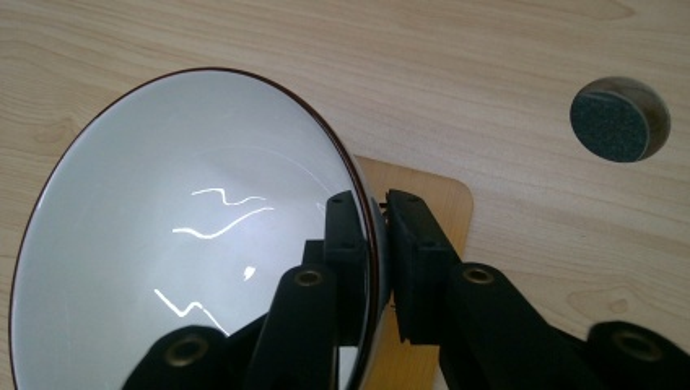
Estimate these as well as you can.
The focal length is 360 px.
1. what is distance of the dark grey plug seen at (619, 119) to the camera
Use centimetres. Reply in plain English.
Approximately 20.1 centimetres.
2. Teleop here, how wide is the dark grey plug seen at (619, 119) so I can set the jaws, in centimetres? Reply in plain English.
I'd say 5.1 centimetres.
